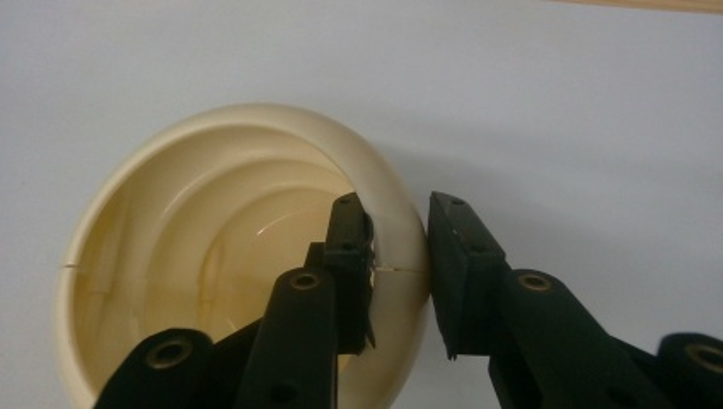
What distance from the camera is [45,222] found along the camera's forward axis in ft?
0.809

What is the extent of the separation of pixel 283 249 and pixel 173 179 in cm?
6.1

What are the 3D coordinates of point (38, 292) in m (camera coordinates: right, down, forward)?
(-0.202, 0.055, 0.231)

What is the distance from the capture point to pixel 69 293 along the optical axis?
92mm

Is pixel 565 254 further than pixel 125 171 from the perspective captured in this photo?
Yes

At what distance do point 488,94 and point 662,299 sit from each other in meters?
0.142

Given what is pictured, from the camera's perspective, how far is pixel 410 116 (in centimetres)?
23.2

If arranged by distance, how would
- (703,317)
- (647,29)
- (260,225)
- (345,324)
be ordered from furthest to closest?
(647,29) > (703,317) > (260,225) > (345,324)

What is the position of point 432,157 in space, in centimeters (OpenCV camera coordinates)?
(4.3, -2.9, 22.1)

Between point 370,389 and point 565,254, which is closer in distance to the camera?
point 370,389

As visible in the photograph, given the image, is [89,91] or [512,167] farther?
[89,91]

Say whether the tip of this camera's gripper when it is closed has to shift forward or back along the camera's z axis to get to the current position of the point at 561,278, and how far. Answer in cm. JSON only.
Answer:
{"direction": "forward", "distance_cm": 7.7}

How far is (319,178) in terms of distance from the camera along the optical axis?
12.8cm

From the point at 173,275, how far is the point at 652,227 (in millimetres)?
224

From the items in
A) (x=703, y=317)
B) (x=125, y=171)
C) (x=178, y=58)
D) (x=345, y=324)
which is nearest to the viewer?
(x=345, y=324)

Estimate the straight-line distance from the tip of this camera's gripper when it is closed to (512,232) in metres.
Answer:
0.115

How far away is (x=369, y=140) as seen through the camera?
0.230m

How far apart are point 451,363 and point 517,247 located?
0.070m

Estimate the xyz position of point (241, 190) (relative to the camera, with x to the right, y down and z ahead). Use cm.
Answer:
(-4.0, -0.5, 12.5)

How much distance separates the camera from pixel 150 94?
268 millimetres

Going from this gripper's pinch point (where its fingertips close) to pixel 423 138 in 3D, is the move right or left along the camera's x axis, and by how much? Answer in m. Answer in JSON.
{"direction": "right", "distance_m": 0.030}

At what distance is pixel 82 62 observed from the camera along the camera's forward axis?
289 mm

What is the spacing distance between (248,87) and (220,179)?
164mm

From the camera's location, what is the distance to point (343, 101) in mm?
242

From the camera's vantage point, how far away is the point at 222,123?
9.4cm

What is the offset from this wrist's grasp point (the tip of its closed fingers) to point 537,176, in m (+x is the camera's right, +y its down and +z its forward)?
(0.091, -0.025, 0.096)
